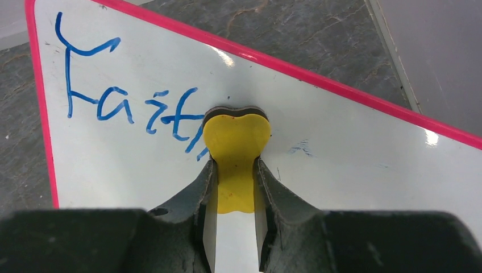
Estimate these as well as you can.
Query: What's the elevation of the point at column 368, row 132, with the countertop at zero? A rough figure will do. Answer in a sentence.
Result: It's 17cm up.
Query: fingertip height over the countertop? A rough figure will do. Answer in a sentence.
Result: I'd estimate 19cm.
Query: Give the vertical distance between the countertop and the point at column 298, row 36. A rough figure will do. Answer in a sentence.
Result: It's 0cm up.
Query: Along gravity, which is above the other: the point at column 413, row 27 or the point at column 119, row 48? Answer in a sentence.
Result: The point at column 119, row 48 is higher.
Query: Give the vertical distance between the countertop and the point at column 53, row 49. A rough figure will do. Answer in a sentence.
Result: It's 18cm up.
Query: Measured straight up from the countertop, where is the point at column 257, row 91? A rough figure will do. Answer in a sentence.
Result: It's 18cm up.
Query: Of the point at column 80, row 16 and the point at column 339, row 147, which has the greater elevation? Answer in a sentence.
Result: The point at column 80, row 16 is higher.
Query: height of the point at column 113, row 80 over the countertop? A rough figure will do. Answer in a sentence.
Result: It's 17cm up.
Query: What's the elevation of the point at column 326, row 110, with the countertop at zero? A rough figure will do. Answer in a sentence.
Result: It's 17cm up.
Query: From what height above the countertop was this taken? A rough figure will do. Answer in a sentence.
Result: It's 34cm up.
